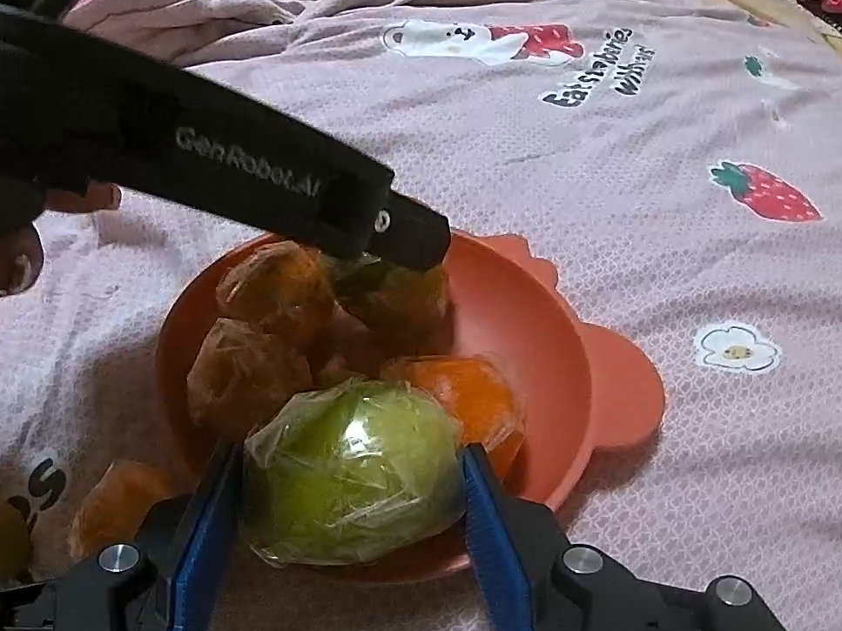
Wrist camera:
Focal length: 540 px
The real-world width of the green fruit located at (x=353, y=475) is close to 4.4 centimeters.
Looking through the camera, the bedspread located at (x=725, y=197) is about 22.2 centimeters away.
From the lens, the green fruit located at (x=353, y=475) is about 9.7 centimeters away.
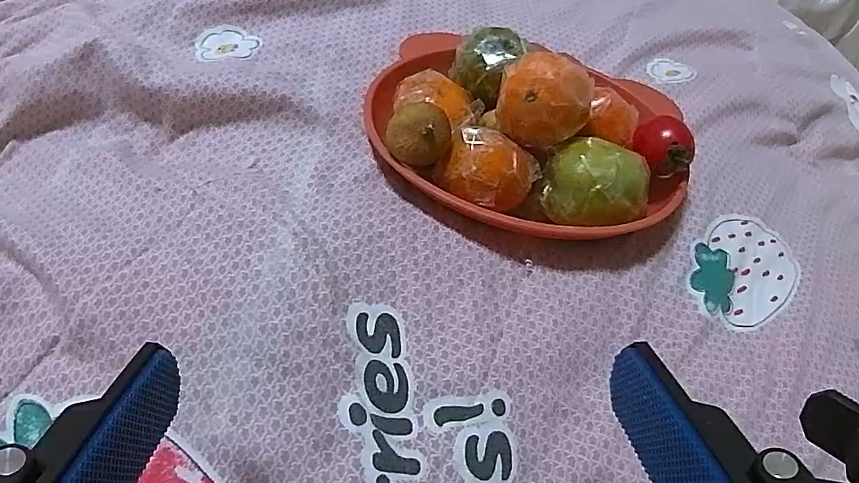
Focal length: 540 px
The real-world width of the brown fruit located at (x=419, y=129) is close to 2.5 centimeters.
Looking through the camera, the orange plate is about 28.1 centimeters away.
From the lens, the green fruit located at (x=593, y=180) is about 19.8 centimeters away.
